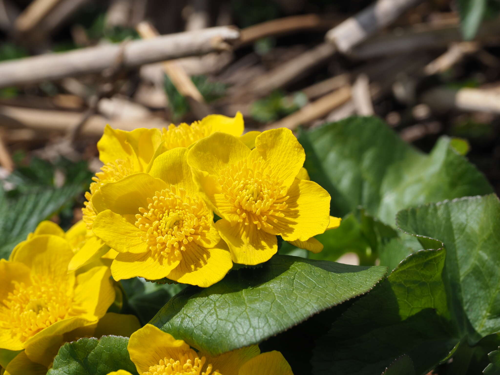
Q1. I'd like to know the width of the flower center located at <172, 222>. Answer in mm. Digits only.
A1. 20

Q2. the yellow flower located at <258, 192>, width
Answer in mm. Digits only.
A2. 41

Q3. How long is the yellow petal located at <127, 193> (mm)? Digits only.
A3. 21

